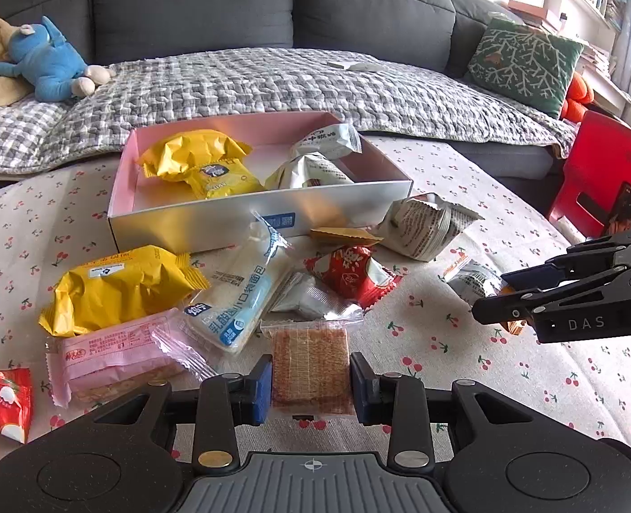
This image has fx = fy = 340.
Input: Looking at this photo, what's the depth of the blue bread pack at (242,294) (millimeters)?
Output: 200 millimeters
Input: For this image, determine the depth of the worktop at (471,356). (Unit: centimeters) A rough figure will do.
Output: 20 centimeters
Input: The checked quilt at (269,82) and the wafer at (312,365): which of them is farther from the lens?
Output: The checked quilt
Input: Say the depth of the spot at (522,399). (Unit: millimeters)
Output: 179 millimeters
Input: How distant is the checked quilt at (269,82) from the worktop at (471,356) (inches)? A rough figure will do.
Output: 18 inches
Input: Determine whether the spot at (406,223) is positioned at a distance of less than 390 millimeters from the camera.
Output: Yes
